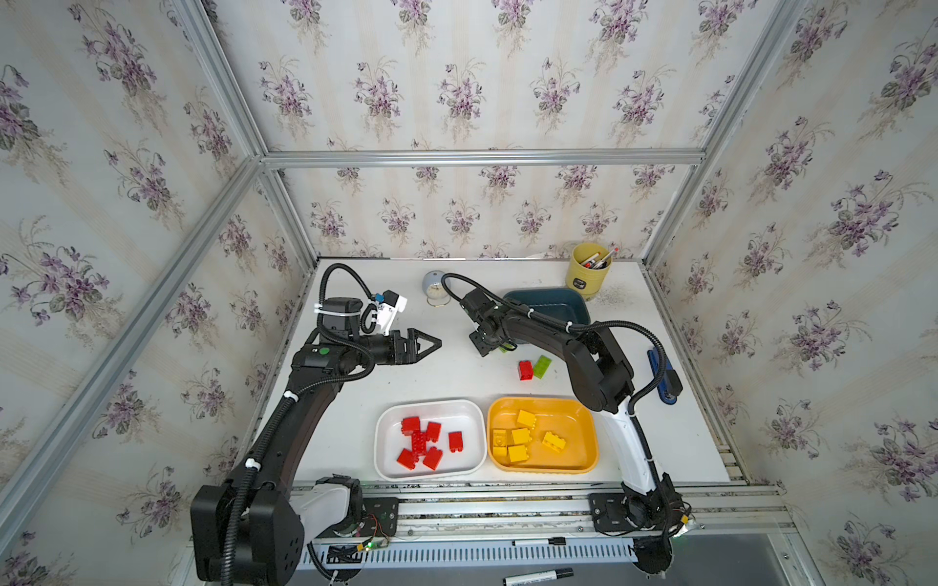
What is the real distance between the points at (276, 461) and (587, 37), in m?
1.017
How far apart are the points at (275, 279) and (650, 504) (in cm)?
108.9
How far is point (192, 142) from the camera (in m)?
0.752
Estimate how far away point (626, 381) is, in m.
0.603
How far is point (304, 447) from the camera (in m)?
0.475
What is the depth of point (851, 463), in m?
0.642
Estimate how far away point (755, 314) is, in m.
0.855
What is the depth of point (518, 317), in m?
0.715
